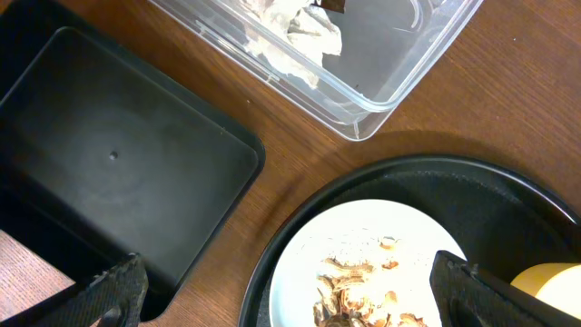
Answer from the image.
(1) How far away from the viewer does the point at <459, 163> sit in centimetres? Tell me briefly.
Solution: 28.0 centimeters from the camera.
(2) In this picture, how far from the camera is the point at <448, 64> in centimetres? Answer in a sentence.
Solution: Its depth is about 30.7 centimeters.
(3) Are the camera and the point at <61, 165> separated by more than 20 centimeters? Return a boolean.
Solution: True
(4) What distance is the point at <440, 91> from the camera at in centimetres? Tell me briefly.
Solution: 30.4 centimeters.
